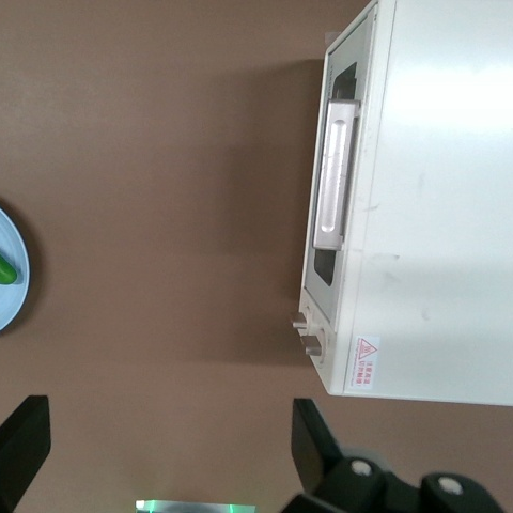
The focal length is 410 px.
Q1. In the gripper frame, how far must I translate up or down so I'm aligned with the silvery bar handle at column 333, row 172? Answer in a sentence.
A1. That's 10.1cm up, gripper frame.

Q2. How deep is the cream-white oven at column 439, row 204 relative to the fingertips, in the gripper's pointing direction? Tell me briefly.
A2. 21.2cm.

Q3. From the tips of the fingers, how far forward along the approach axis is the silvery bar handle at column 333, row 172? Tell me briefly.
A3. 22.9cm from the fingertips.

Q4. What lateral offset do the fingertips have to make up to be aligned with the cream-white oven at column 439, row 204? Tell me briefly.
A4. About 21.3cm right, I think.

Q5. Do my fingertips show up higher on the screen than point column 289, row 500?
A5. Yes.

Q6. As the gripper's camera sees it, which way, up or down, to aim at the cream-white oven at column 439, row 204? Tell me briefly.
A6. Direction: up.

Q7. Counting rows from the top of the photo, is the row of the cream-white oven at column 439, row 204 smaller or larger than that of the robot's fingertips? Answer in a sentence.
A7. The row number is smaller for the cream-white oven at column 439, row 204.

